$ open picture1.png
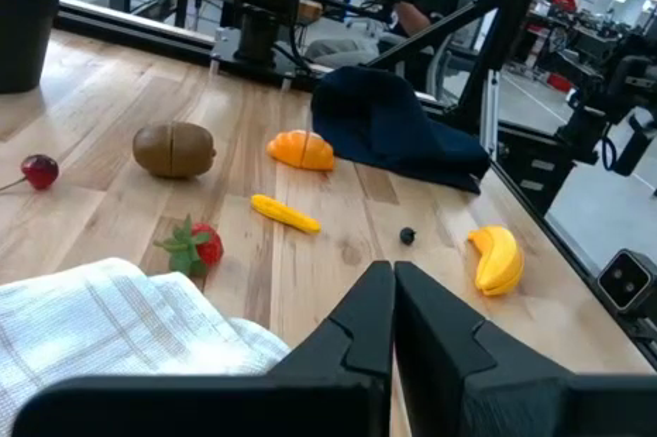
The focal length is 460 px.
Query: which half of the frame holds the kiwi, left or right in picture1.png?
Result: Left
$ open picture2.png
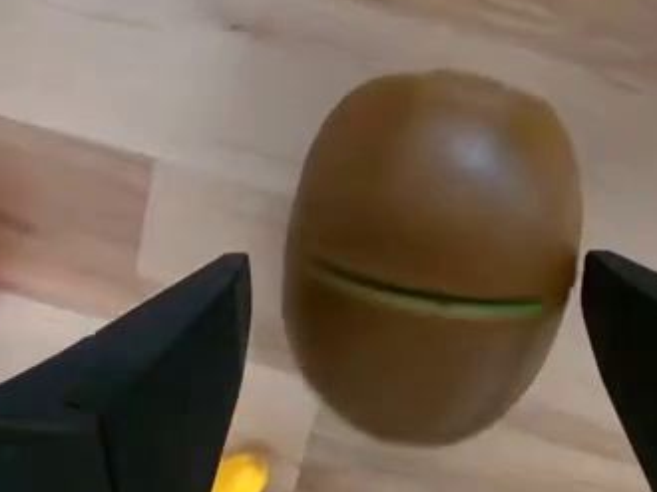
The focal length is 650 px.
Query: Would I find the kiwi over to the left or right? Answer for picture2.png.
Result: Right
